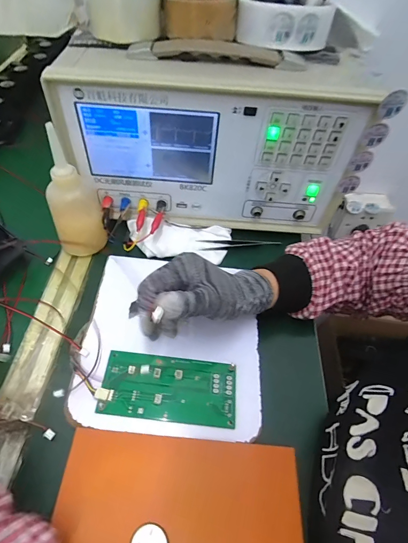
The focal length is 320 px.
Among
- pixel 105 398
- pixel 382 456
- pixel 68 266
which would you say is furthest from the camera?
pixel 68 266

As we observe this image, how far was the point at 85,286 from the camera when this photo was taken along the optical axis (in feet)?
1.322

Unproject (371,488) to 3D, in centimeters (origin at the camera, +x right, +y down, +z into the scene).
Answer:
(12.2, 15.8, 22.5)

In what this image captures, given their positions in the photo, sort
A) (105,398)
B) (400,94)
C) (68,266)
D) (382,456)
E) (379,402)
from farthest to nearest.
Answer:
1. (68,266)
2. (400,94)
3. (105,398)
4. (379,402)
5. (382,456)

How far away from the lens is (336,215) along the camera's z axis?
0.623m

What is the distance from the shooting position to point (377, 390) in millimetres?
276

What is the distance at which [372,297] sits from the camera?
1.234ft

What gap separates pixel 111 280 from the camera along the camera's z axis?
388 mm

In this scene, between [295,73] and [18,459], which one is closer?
[18,459]

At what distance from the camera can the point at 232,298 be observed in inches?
11.67

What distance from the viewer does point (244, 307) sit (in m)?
0.317

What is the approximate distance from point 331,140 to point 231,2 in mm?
190

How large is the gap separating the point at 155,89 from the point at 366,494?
40.0 centimetres

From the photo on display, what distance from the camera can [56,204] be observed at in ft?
1.235

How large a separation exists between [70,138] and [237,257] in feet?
0.850

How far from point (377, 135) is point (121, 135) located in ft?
0.931

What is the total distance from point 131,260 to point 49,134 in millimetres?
164

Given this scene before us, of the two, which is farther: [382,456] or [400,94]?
[400,94]

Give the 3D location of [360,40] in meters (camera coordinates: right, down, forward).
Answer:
(0.201, -0.297, 0.438)

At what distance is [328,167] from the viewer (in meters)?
0.392

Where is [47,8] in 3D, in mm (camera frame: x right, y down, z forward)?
(-216, -360, 448)

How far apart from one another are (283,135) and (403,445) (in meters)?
0.313
